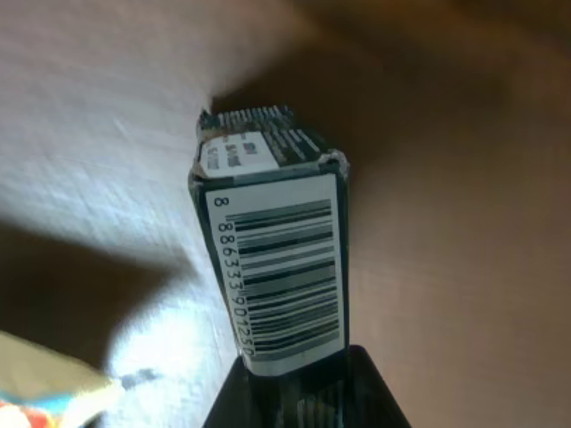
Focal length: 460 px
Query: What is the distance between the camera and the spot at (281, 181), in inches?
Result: 2.5 inches
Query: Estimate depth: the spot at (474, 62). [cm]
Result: 12.7 centimetres
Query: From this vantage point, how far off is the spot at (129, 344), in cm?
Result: 14.9 centimetres
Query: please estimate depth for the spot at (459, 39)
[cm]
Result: 12.5 centimetres
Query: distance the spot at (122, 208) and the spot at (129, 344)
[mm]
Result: 47 millimetres
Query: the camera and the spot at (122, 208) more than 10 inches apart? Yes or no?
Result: no
